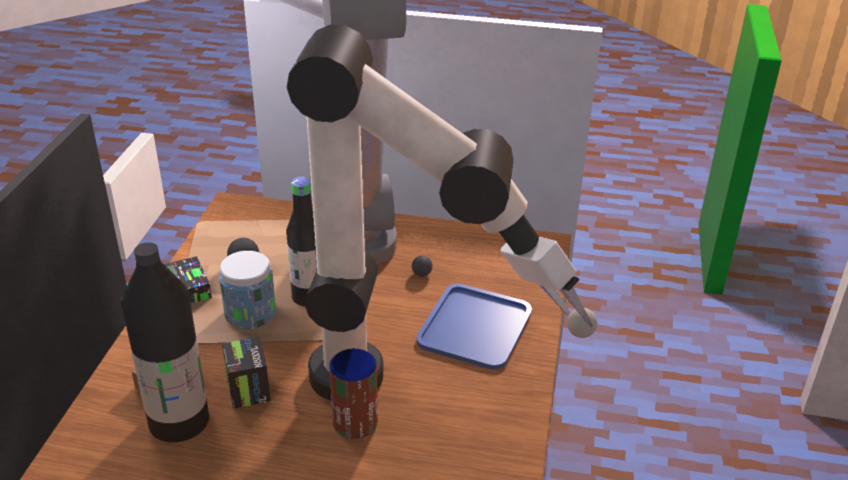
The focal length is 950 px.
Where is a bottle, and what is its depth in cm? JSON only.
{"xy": [164, 349], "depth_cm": 125.6}
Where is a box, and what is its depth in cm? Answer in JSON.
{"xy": [246, 372], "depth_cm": 137.9}
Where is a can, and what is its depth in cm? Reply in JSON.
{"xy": [354, 392], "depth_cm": 131.0}
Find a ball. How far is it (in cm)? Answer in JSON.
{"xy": [422, 266], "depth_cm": 165.6}
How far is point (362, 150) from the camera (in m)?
1.54
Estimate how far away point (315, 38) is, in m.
1.16
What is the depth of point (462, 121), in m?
2.00
